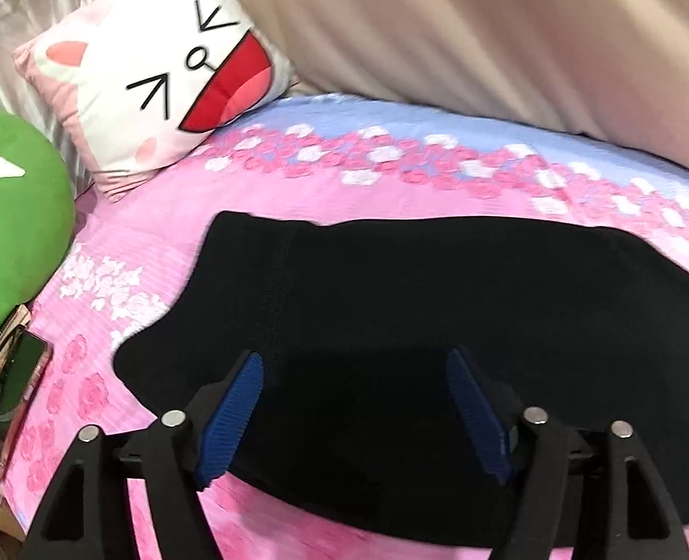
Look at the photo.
Prompt: What depth would a depth sensor at the camera report for point x=559, y=258?
a) 3.5 inches b) 29.0 inches c) 14.4 inches d) 7.1 inches
Response: d)

Prompt: What is the distance between the camera and point x=503, y=64?
a) 20.4 inches b) 12.0 inches
Response: b)

Prompt: Is the camera closer to point x=408, y=89 than to point x=107, y=390?
a) Yes b) No
Response: b)

Prompt: Report the point-to-point distance between point x=503, y=64 and point x=559, y=258.
a) 18.3 inches b) 11.5 inches
Response: b)

Prompt: How far apart are point x=565, y=161 and point x=413, y=113 in real space, point to point?
a) 4.6 inches b) 8.9 inches
Response: b)

Prompt: I want to know how far point x=565, y=161 is from the camera.
a) 12.4 inches b) 23.0 inches c) 79.1 inches d) 42.7 inches
Response: a)

